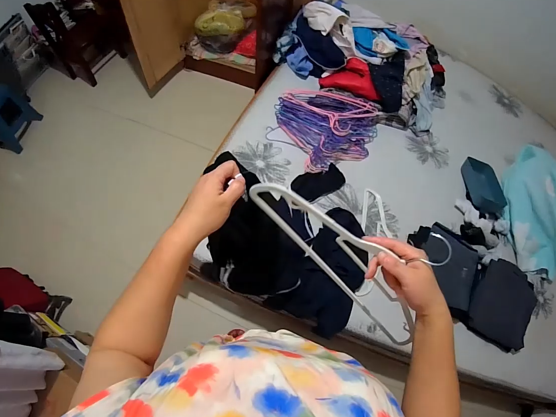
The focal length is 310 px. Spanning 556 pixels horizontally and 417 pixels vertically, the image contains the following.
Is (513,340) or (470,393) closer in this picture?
(513,340)

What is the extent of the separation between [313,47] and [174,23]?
0.909m

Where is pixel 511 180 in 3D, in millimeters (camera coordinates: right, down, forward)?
(1082, -155, 1130)

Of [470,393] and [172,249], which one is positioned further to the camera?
[470,393]

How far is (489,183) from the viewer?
3.752 ft

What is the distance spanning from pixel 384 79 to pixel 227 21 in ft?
3.724

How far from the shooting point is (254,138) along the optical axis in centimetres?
121.0

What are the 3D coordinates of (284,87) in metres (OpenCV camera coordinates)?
(0.030, -0.552, 1.323)

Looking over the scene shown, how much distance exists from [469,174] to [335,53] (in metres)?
0.791

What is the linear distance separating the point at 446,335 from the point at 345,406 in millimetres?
200

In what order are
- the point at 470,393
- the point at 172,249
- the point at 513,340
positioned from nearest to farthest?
the point at 172,249 → the point at 513,340 → the point at 470,393

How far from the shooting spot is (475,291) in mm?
941

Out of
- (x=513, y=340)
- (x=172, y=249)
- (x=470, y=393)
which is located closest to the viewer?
(x=172, y=249)

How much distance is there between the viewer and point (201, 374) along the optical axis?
0.271m

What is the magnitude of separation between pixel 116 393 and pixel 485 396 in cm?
158.6

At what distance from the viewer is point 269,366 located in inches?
11.93

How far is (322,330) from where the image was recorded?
955 millimetres

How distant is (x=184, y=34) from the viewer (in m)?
1.732

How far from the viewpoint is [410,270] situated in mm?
378

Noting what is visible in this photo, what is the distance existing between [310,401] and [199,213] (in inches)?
10.74

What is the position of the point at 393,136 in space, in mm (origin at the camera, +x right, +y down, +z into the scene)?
(506, -321, 1262)

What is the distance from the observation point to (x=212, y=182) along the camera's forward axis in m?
0.424
